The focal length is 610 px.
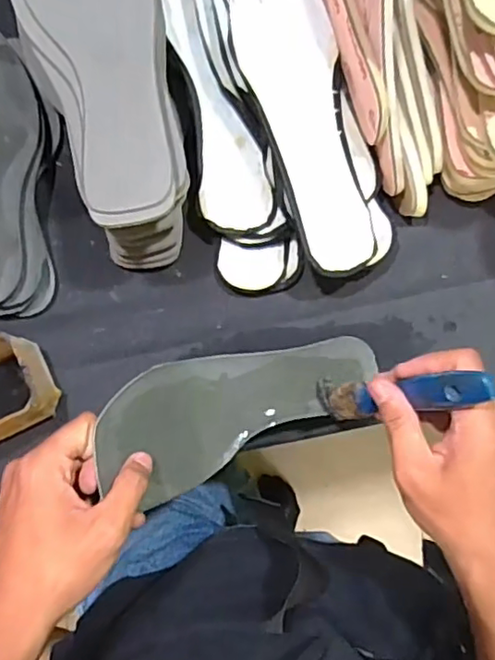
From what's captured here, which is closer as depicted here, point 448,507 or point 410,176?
point 448,507

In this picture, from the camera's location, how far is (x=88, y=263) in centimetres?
52.4

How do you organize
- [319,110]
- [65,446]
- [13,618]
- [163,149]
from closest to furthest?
[13,618] → [65,446] → [163,149] → [319,110]

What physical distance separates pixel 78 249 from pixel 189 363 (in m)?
0.165

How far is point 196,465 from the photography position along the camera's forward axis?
424mm

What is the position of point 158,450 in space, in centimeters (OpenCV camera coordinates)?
(-6.0, 8.2, 41.0)

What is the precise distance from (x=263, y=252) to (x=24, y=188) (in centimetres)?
19.9

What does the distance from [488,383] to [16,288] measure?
363mm

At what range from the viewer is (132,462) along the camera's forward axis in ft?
1.246

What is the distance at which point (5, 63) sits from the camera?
53.6 cm

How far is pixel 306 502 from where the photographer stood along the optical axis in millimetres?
1317

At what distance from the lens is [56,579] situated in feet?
1.069

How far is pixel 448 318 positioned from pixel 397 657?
0.265m

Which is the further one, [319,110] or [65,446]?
[319,110]

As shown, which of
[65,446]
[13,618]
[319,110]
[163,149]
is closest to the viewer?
[13,618]

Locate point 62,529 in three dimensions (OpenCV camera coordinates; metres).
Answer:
(-0.103, 0.112, 0.336)

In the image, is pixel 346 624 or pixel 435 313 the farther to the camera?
pixel 435 313

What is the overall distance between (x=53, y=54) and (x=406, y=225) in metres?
0.296

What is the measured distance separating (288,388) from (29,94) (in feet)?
1.087

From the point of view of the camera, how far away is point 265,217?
0.499 m

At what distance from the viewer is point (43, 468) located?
0.347 metres

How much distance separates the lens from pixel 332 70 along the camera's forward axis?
0.484m

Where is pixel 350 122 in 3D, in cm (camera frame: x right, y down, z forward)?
(8.2, -16.2, 49.0)
